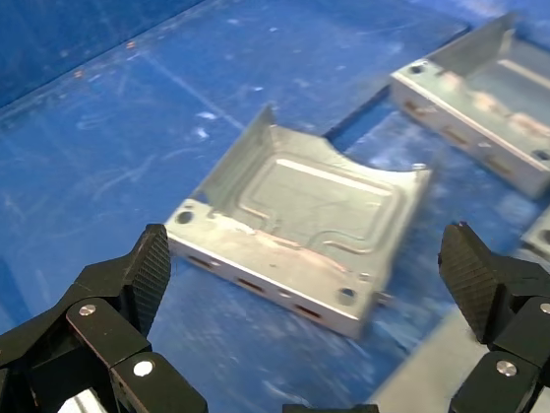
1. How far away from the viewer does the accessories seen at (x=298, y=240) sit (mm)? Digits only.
224
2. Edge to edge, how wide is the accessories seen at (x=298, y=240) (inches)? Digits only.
4.3
